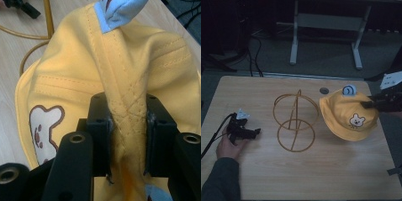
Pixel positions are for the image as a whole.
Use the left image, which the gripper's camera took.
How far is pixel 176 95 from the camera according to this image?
0.474 ft

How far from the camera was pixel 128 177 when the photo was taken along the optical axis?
9.0 centimetres

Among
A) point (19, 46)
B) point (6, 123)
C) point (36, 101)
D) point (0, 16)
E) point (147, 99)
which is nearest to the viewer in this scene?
point (147, 99)

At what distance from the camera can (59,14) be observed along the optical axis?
0.486 m

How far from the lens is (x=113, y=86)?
0.090 m

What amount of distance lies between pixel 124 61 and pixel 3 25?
453 mm

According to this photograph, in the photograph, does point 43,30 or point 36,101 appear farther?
point 43,30

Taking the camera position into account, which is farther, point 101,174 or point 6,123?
point 6,123

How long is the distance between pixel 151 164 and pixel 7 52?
425mm

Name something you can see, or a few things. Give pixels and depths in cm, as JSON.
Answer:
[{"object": "hat", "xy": [128, 123], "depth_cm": 8.8}]

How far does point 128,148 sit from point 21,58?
393 mm

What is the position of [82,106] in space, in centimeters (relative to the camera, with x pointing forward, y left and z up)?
(12.0, 1.1, -0.4)

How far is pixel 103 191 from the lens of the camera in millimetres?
90

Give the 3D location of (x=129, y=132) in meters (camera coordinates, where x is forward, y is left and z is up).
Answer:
(0.087, -0.013, -0.014)

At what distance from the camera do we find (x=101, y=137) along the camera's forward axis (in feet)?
0.255

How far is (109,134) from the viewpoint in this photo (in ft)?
0.267

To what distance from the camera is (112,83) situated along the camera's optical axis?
0.297 feet
